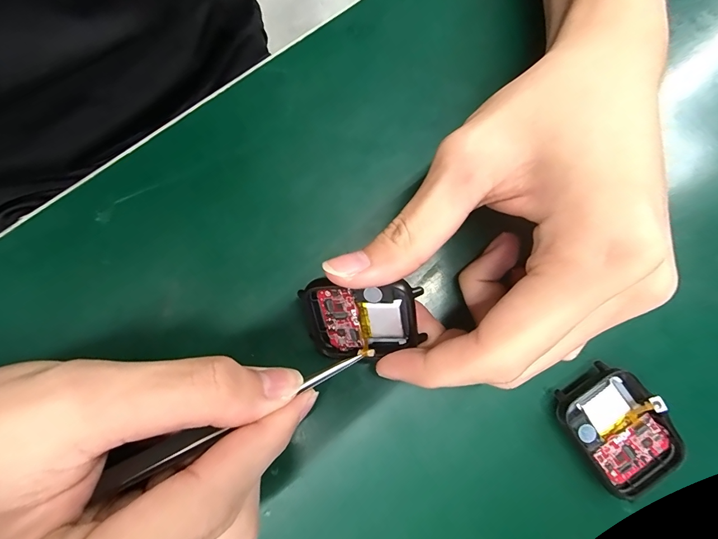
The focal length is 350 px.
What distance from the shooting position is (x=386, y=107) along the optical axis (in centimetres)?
18.1

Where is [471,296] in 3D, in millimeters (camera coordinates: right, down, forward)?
(48, 11, 149)

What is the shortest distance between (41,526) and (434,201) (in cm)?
13.9

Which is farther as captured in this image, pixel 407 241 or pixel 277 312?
pixel 277 312

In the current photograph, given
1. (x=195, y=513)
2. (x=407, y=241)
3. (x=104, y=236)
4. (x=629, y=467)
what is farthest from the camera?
(x=104, y=236)

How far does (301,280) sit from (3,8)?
0.271 meters

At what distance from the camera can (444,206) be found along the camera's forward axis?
122mm

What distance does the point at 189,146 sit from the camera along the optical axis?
0.175 m

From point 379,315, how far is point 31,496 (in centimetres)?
11.2

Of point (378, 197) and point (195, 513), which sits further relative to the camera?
point (378, 197)

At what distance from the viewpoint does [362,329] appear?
145 mm

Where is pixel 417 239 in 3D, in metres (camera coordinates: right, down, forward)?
(0.020, -0.010, 0.123)

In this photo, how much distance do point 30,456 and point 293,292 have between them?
9.6cm

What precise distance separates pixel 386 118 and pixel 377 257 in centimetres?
9.1

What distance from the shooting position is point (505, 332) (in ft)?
0.345

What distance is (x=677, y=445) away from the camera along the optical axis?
5.57 inches

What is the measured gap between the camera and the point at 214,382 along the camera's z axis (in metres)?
0.110

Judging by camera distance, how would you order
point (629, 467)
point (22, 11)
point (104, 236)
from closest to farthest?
point (629, 467) < point (104, 236) < point (22, 11)

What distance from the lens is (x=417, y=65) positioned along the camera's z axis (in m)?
0.187

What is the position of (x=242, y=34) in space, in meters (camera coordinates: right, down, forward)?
(-0.120, -0.243, 0.366)

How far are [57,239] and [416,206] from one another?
0.537 ft

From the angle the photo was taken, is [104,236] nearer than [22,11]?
Yes

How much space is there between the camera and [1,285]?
0.521 ft
